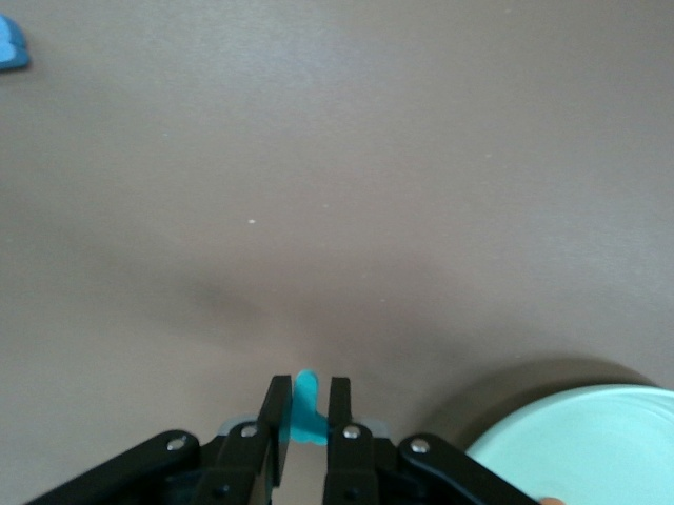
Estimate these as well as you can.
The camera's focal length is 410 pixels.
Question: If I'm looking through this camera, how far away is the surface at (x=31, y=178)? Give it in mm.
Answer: 204 millimetres

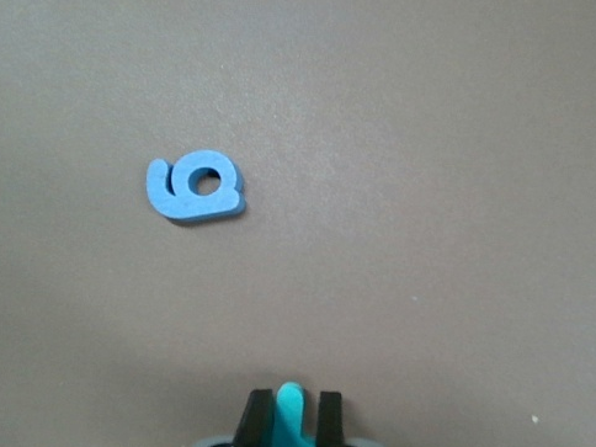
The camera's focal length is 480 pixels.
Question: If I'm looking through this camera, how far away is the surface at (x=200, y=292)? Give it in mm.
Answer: 177 millimetres

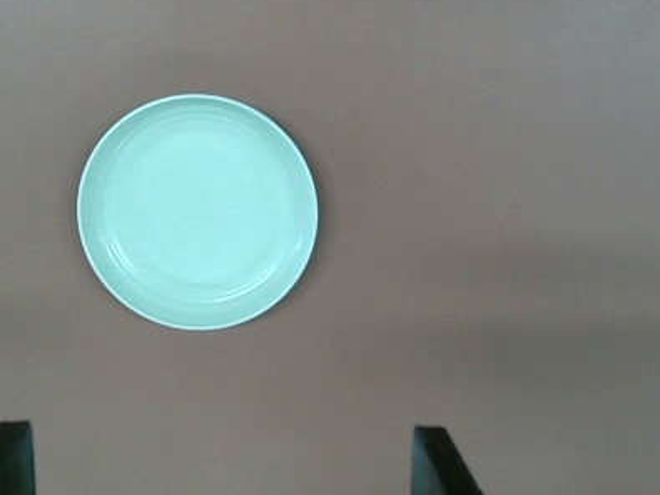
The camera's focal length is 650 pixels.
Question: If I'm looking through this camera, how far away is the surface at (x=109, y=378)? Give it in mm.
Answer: 582 millimetres

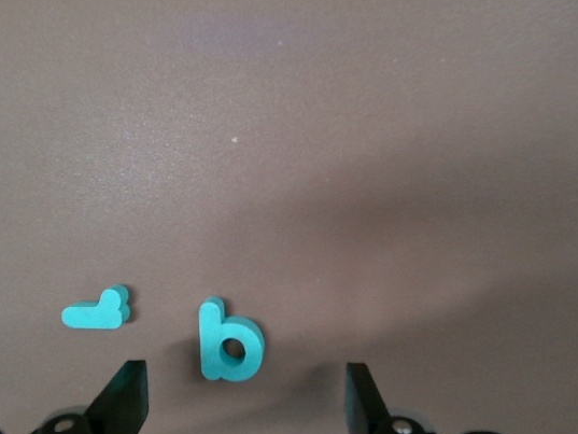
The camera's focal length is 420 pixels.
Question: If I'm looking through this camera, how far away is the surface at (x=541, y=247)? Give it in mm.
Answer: 154 millimetres

